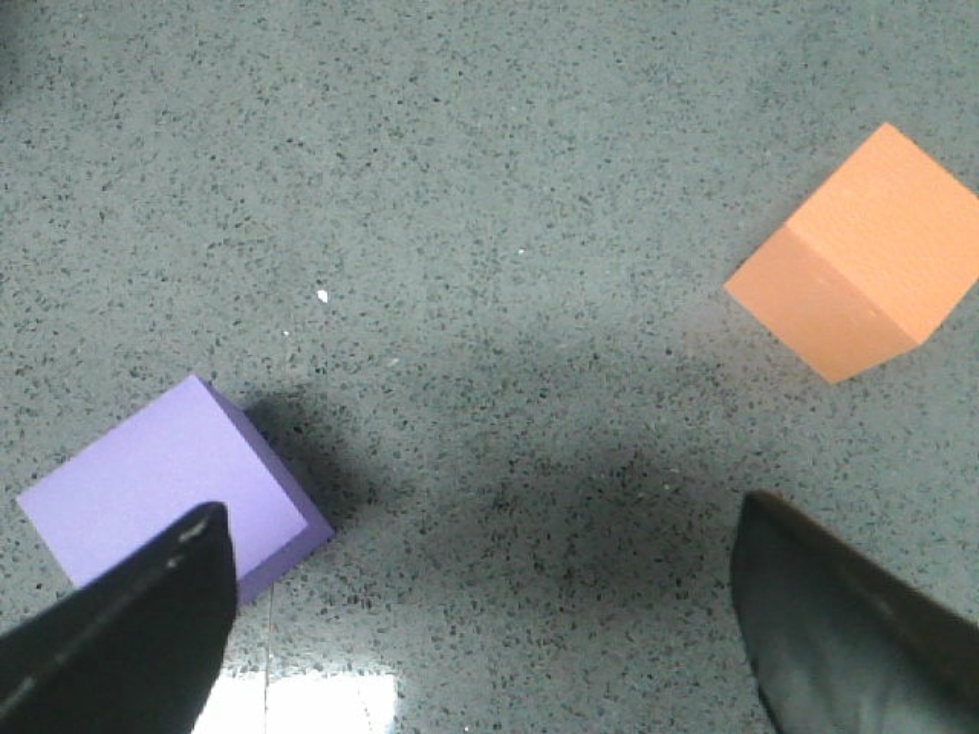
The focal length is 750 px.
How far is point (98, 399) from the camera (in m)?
0.289
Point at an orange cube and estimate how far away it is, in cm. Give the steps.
Position in the image: (854, 282)
Opposite edges: (808, 199), (937, 328)
Size in pixels = √((937 - 808)² + (328 - 199)²) = 182 px
True size ≈ 6.0 cm
Depth = focal length × true size / size in pixels = 750 × 6.0 / 182 = 24.7 cm
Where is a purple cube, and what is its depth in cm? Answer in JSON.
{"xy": [188, 451], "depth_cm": 22.8}
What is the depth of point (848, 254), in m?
0.260
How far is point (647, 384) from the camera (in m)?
0.306
